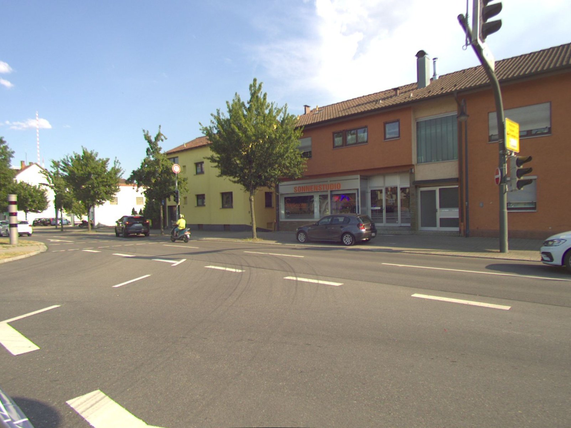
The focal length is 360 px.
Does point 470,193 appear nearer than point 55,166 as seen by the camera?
Yes

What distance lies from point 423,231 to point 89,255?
16154 millimetres

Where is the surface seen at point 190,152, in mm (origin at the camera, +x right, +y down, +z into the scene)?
(-8464, -5290, 31237)

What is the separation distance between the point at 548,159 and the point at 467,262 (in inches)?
300

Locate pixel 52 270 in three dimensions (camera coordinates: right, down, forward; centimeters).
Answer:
(-685, 162, 1026)

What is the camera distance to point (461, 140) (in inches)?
683

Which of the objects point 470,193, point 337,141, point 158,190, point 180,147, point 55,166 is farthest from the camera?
point 55,166

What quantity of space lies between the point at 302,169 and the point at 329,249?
5656mm

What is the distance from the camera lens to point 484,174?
16875 millimetres

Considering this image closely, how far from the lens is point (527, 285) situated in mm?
7479

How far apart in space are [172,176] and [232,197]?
4.84 metres

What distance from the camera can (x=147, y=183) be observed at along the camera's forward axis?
27.0m

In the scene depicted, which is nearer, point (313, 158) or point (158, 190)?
point (313, 158)

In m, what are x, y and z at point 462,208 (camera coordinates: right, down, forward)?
(8.52, -0.26, 17.47)

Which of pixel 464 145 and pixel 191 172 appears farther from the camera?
pixel 191 172

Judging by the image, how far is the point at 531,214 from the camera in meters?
15.8

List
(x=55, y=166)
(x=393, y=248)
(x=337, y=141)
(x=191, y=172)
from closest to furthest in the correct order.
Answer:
(x=393, y=248) < (x=337, y=141) < (x=191, y=172) < (x=55, y=166)

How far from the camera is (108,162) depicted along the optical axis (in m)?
35.6

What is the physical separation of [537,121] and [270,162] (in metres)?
12.3

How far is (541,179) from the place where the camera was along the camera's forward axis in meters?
15.5

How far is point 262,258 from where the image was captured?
12.8 metres

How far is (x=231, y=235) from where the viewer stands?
85.7 ft

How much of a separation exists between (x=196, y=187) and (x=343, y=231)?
1815 centimetres
